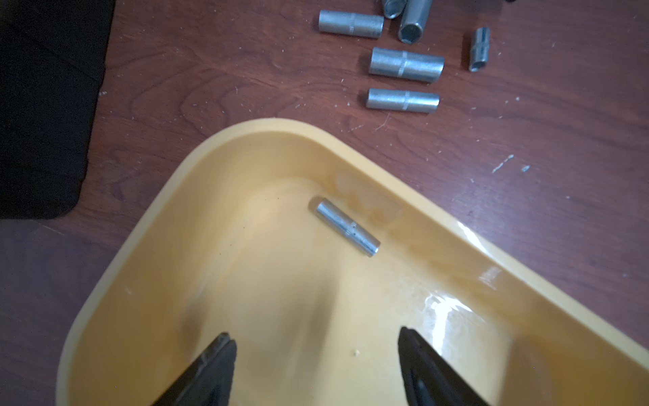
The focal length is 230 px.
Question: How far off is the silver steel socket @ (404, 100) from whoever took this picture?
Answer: 155 mm

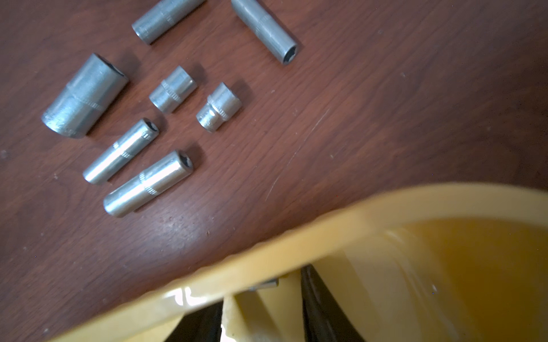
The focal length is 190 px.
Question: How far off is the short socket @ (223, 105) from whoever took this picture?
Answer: 104 mm

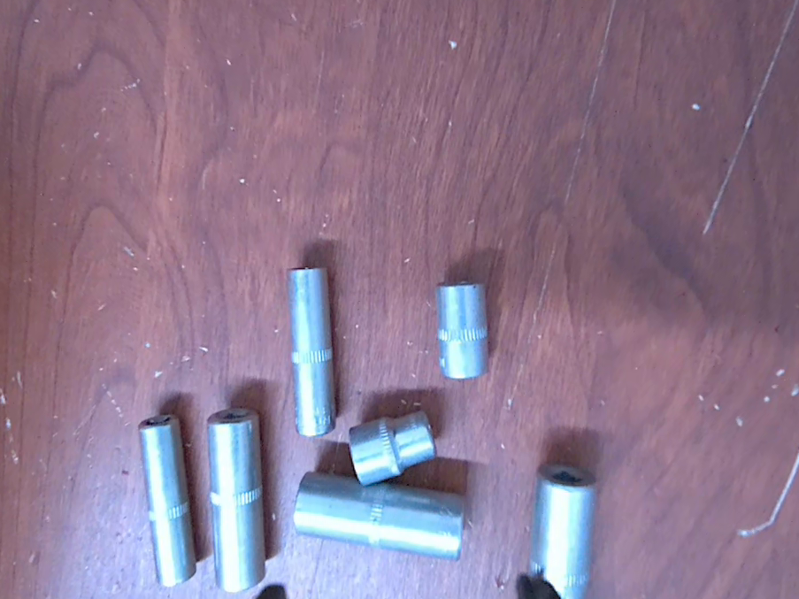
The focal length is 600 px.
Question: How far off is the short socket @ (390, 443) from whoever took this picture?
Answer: 163 mm

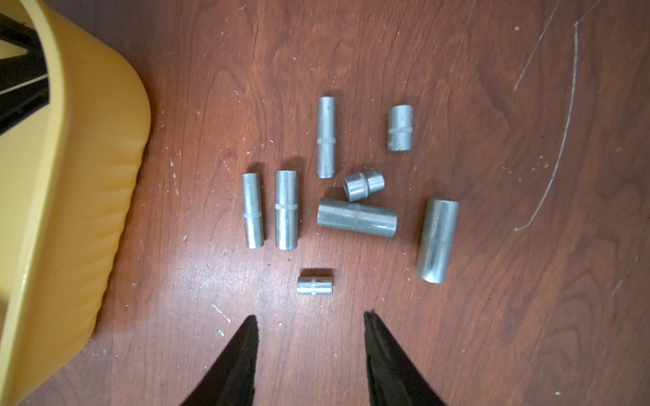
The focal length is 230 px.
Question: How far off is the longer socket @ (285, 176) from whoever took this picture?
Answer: 139 mm

